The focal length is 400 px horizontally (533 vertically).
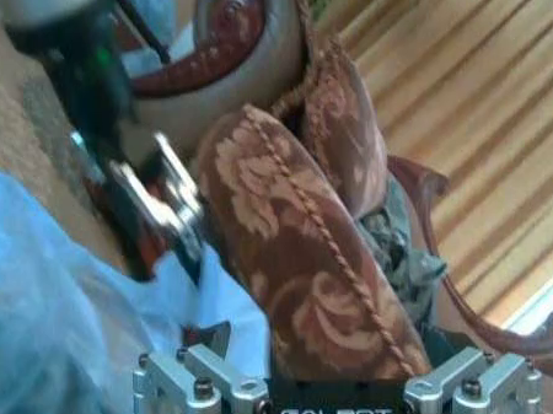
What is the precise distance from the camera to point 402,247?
3.866 feet

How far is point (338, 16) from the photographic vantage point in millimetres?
2709

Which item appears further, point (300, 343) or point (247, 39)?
point (247, 39)

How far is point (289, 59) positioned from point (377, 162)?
340mm

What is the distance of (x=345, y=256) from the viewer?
0.70 meters

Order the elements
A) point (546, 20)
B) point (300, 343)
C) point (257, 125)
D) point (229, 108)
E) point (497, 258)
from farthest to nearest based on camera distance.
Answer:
1. point (546, 20)
2. point (497, 258)
3. point (229, 108)
4. point (257, 125)
5. point (300, 343)

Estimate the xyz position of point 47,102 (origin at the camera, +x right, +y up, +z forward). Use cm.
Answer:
(-57.0, 19.6, 103.2)

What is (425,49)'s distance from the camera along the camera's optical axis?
2511 mm

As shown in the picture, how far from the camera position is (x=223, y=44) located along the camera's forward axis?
943 mm

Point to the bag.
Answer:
(10, 332)

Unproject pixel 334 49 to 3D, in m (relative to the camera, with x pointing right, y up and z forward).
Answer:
(0.145, 0.291, 0.980)

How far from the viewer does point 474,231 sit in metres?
2.15

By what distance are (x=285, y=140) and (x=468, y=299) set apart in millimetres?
1671

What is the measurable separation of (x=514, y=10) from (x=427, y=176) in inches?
55.67

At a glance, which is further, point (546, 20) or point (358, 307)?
point (546, 20)

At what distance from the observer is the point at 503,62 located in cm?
235.2

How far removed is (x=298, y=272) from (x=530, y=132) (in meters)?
2.11

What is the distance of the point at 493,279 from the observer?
2.05 m
